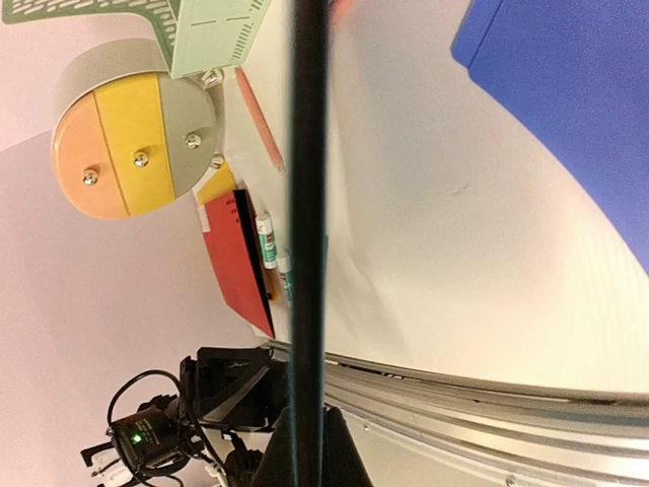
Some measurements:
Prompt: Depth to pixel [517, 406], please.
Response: That's 21.6cm.

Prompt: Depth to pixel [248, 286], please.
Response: That's 55.7cm.

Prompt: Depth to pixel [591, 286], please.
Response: That's 14.9cm.

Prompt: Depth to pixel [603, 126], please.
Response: That's 11.4cm.

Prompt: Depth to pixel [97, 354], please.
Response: That's 68.4cm.

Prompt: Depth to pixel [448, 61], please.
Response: That's 17.3cm.

